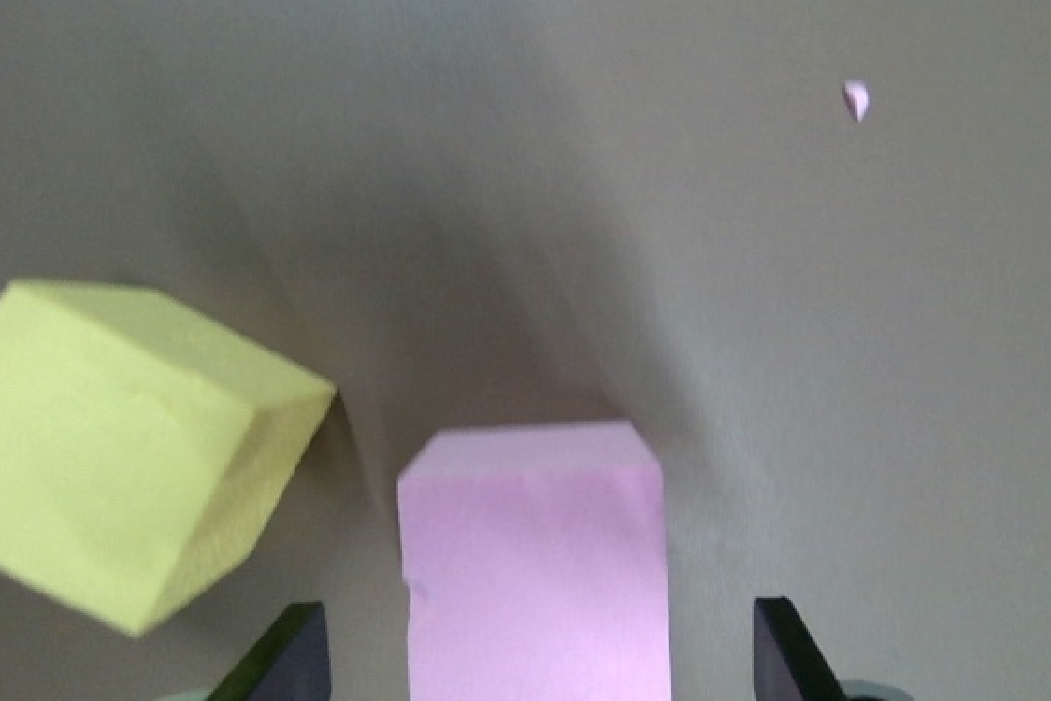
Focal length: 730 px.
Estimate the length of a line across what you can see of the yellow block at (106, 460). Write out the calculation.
Actual size ≈ 8.0 cm
Edge pixels: (39, 591), (186, 308)
Apparent size = √((186 − 39)² + (591 − 308)²) = 319 px
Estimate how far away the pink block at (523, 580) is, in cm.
16.7
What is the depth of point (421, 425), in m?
0.220
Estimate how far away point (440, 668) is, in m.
0.166
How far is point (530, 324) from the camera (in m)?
0.220
